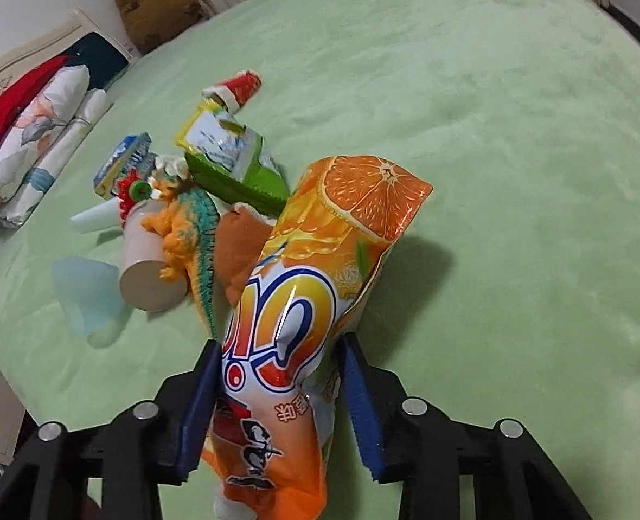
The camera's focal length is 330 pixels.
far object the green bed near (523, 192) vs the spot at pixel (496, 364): green bed near (523, 192)
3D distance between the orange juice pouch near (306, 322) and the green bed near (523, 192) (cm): 12.6
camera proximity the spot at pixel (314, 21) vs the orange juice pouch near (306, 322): orange juice pouch near (306, 322)
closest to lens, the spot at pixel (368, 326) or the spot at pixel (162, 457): spot at pixel (162, 457)
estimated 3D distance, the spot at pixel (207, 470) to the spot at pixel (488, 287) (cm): 15.0
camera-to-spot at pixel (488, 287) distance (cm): 12.5
